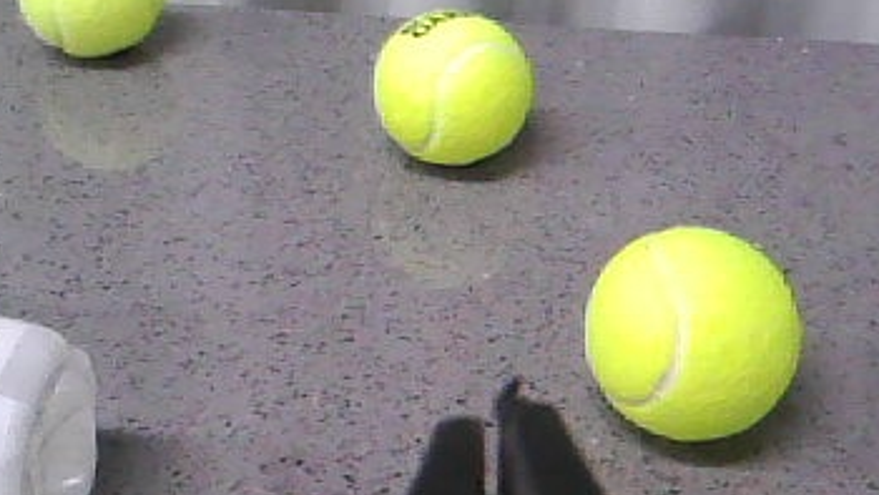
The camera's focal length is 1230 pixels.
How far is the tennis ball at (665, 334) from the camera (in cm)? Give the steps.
Actual span: about 6.6 cm
Opposite edges: (586, 334), (802, 334)
Span in pixels = 802 - 586 = 216 px
Depth = focal length * actual span / span in pixels = 1230 * 6.6 / 216 = 37.6 cm
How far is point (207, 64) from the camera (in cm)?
61.5
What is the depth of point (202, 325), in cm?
44.0
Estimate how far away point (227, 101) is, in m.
0.583
